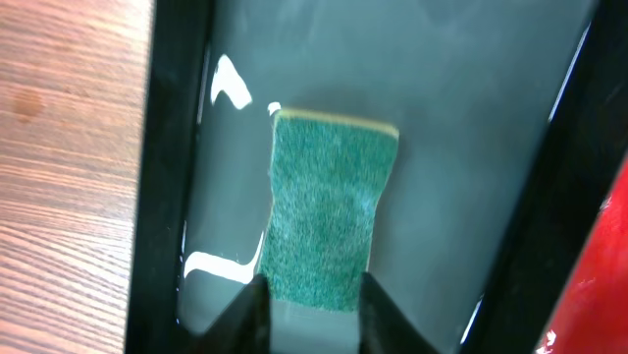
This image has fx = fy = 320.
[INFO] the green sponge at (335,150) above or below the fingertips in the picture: above
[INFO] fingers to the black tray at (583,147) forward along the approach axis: 5.6 cm
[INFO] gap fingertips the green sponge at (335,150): 6.2 cm
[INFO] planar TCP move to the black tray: 11.5 cm to the right, 2.5 cm up
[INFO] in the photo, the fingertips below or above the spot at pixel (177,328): above
